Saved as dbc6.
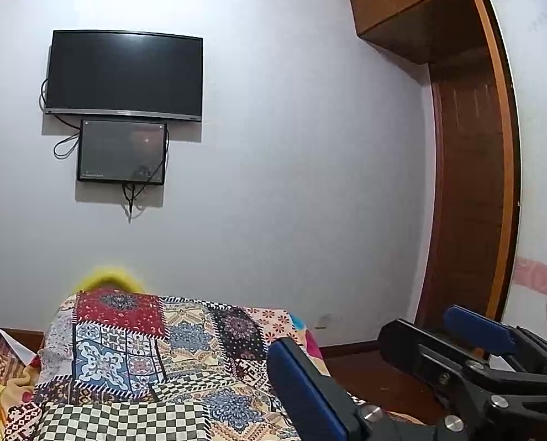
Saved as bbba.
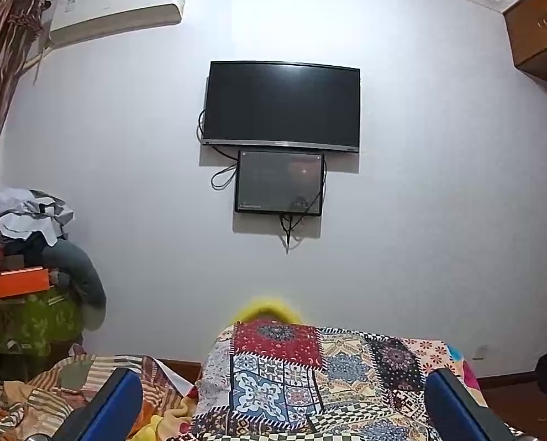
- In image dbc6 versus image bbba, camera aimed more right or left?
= right
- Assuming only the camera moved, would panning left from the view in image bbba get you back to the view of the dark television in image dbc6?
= no
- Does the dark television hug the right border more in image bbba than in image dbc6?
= yes
